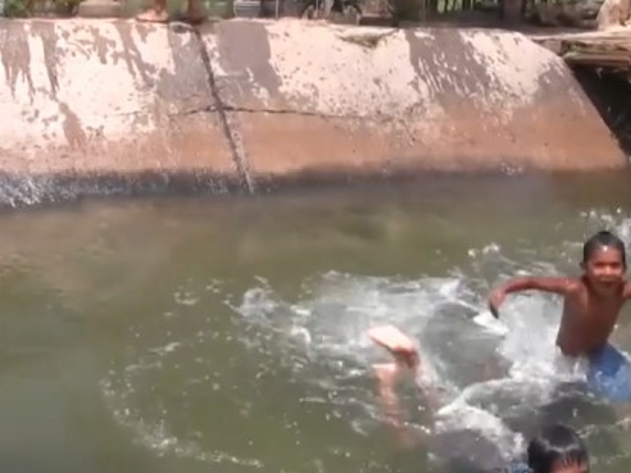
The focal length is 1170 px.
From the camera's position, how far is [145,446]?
15.5 feet

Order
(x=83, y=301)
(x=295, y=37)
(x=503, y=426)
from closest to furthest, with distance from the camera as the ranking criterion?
(x=503, y=426) < (x=83, y=301) < (x=295, y=37)

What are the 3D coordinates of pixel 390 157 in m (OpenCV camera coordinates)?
(0.58, -0.61, 9.07)

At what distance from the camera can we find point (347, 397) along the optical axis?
525cm

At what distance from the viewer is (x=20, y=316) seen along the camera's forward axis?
20.0 feet

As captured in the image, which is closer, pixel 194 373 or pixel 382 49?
pixel 194 373

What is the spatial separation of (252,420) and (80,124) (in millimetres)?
4183

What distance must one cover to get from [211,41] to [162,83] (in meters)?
0.57

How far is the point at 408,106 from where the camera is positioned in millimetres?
9355

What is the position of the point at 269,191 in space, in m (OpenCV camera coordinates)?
(-0.33, -0.33, 8.58)

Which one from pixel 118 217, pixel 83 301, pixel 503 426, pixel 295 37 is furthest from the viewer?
pixel 295 37

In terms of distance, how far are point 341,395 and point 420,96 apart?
182 inches

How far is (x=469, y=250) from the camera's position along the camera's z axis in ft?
24.4

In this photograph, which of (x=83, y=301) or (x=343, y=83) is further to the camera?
(x=343, y=83)

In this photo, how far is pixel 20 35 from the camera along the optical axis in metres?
8.87

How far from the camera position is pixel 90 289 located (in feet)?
21.4

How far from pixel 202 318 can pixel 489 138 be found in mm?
4000

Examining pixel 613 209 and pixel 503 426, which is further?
pixel 613 209

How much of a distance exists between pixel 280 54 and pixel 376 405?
475 cm

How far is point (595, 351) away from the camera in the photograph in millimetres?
5355

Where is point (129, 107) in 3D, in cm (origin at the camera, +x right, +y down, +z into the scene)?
(-136, -95, 875)

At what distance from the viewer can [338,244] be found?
24.5 ft

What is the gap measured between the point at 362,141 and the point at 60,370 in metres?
4.18
